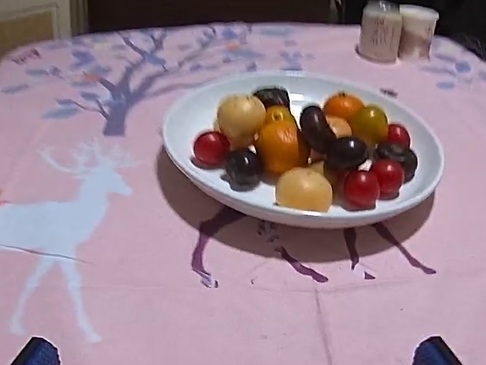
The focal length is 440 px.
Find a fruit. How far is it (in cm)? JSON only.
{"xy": [302, 188], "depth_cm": 30.8}
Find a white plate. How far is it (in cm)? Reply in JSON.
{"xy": [192, 114], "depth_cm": 42.3}
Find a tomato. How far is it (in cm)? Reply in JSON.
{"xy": [388, 172], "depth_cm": 33.9}
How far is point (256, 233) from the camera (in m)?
0.33
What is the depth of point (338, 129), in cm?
38.2
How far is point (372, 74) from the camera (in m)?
0.59
